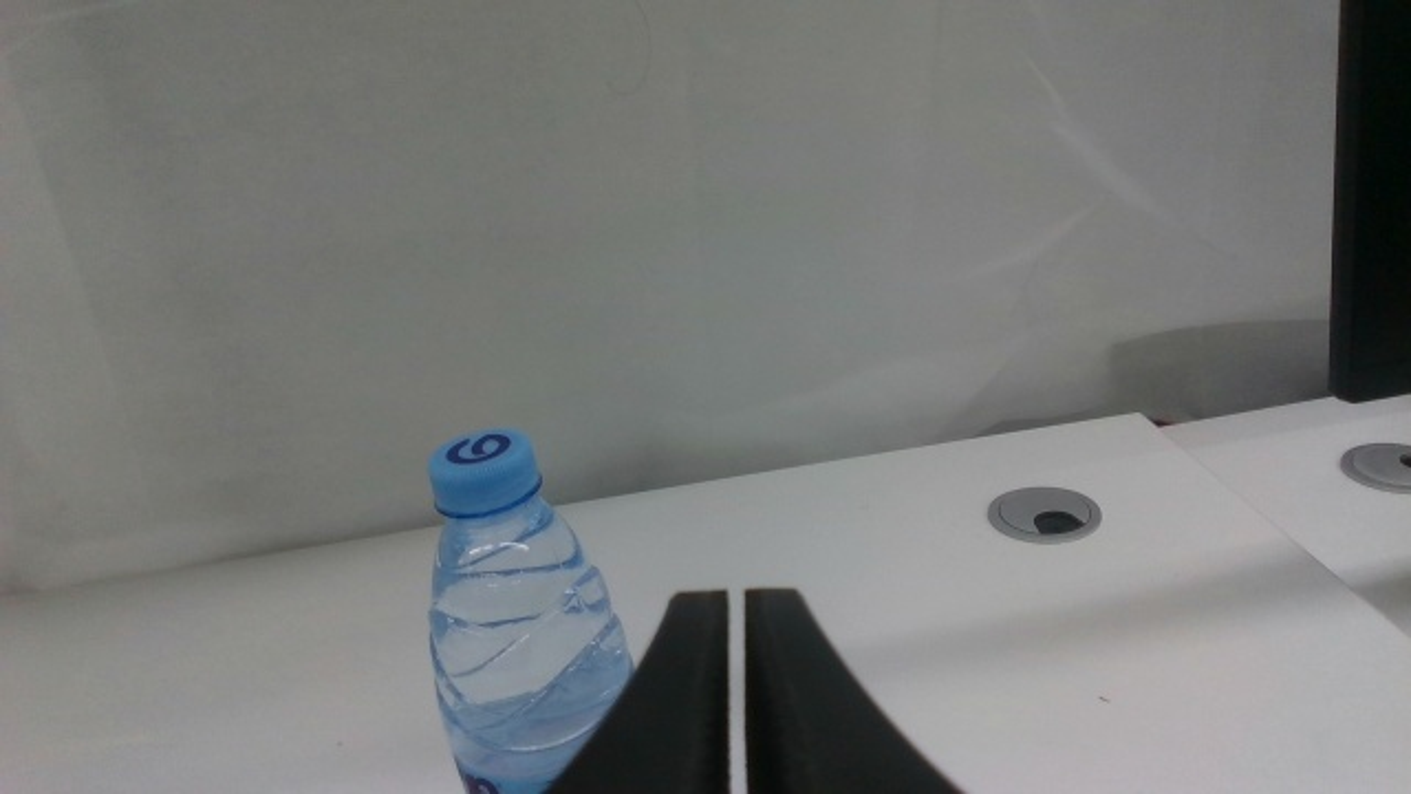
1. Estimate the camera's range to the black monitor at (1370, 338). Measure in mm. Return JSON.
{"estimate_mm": 398}
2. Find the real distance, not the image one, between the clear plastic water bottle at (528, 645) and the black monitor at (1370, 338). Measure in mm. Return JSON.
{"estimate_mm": 350}
